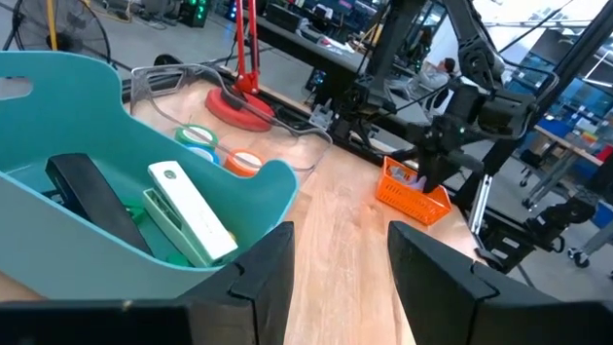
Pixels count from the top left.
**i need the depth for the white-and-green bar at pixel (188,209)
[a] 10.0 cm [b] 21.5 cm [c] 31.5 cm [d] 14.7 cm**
[c] 31.5 cm

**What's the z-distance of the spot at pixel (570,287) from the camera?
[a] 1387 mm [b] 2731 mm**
[b] 2731 mm

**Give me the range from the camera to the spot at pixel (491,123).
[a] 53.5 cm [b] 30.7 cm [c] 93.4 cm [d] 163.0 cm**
[a] 53.5 cm

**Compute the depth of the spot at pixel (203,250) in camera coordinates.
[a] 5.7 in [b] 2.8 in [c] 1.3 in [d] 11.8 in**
[d] 11.8 in

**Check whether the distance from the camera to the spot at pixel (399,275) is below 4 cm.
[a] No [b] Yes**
[a] No

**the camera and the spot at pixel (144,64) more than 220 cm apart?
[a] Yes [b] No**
[a] Yes

